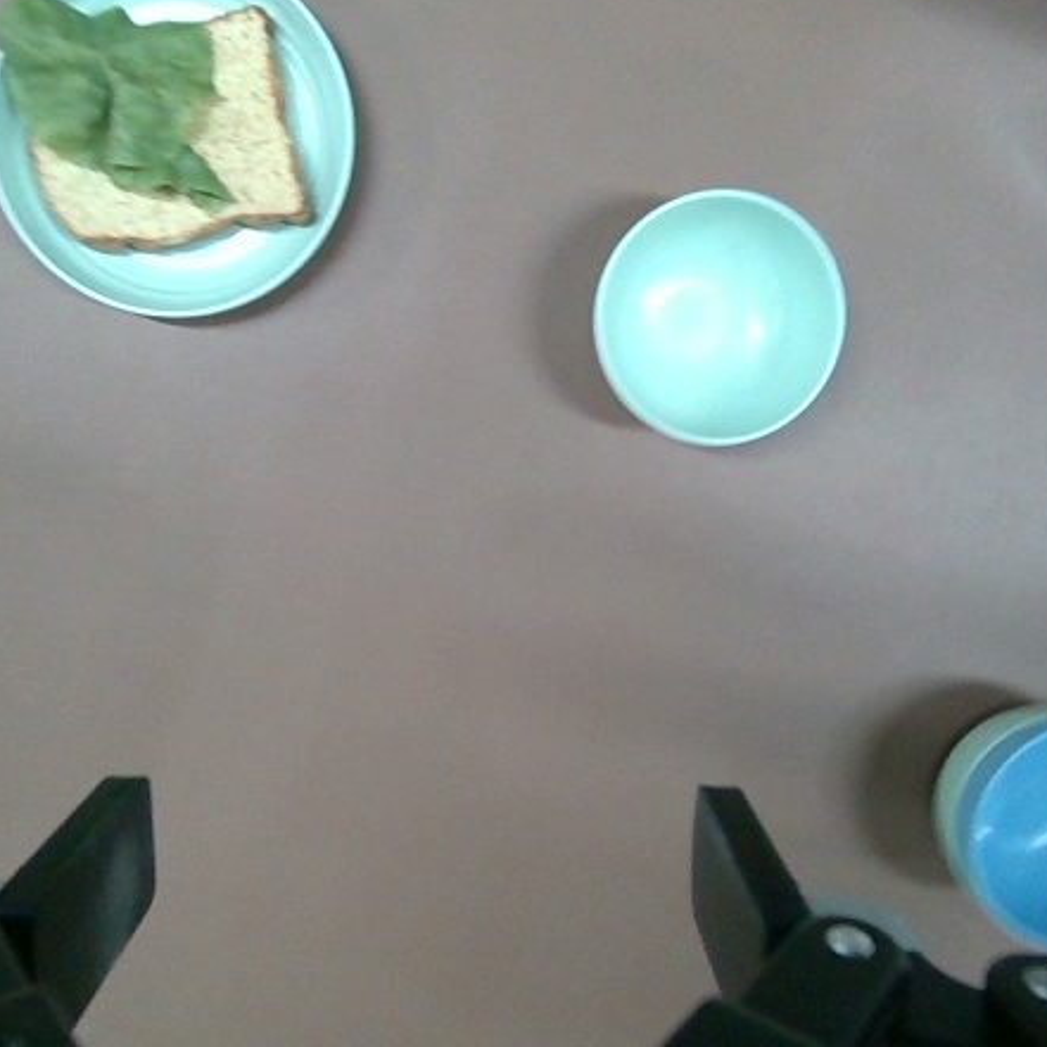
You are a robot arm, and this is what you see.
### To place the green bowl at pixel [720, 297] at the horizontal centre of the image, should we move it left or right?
left

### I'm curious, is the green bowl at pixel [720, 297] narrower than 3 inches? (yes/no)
no

